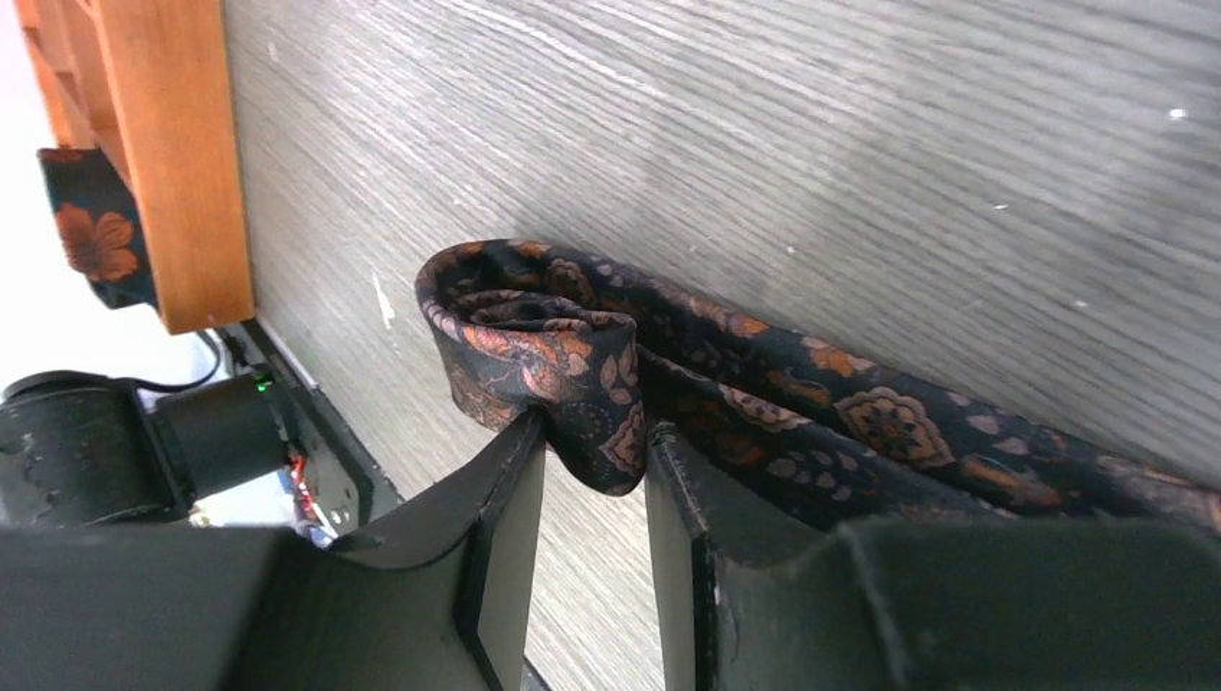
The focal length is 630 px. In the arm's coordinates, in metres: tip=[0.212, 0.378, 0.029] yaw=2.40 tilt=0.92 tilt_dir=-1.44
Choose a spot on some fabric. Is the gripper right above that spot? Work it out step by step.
Fabric: at (91, 197)
Going straight down, the gripper lands at: (641, 406)
Error right in the image: about -0.318 m
Error up in the image: about 0.039 m
Image right, in the arm's axes = (cos(yaw), sin(yaw)) = (cos(2.40), sin(2.40)) = (-0.737, 0.675)
Image up, in the arm's axes = (-sin(yaw), cos(yaw)) = (-0.675, -0.737)
Move = error right * image right + error up * image up = -0.318 * (-0.737, 0.675) + 0.039 * (-0.675, -0.737) = (0.208, -0.243) m
New position = tip + move = (0.212, 0.378) + (0.208, -0.243) = (0.420, 0.135) m
Distance to move = sqrt(0.208^2 + (-0.243)^2) = 0.320 m
Lined up (within 0.02 m)? 0.320 >= 0.02, so no
